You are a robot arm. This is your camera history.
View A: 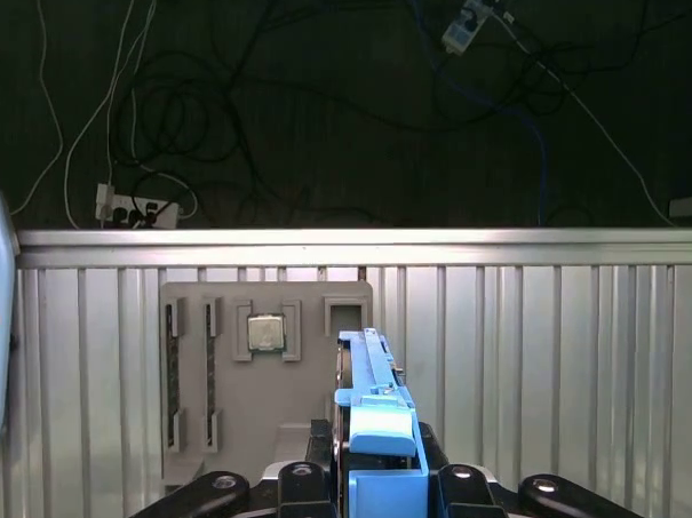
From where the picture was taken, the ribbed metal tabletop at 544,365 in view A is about 46.5 centimetres away.
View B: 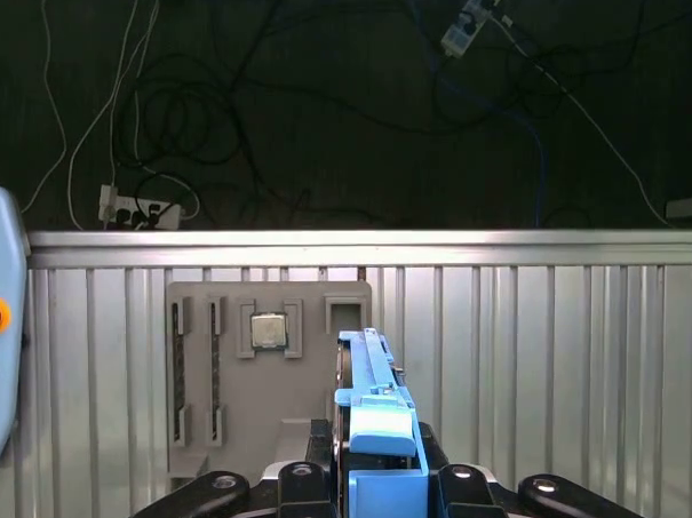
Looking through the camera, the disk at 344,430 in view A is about 13.0 centimetres away.
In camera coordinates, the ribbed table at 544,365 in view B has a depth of 48.0 centimetres.
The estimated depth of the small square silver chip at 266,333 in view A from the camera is 42.9 centimetres.
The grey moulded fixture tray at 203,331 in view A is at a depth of 42.4 centimetres.
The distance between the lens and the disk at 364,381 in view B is 16.1 centimetres.
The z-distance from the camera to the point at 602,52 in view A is 131.7 centimetres.
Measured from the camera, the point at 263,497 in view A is 10.4 centimetres away.
